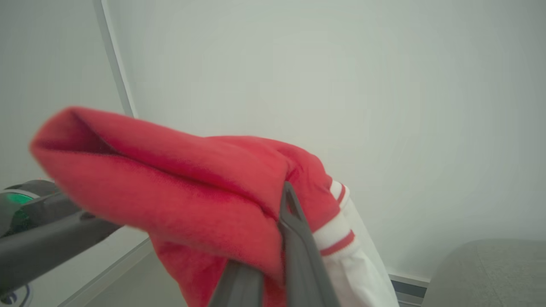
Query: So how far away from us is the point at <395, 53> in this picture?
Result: approximately 43.0 cm
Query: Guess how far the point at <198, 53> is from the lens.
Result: approximately 60.2 cm
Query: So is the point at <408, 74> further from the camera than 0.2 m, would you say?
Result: yes
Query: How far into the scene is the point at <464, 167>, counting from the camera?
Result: approximately 45.1 cm
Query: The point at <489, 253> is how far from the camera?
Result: approximately 35.3 cm
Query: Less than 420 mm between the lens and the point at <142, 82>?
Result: no
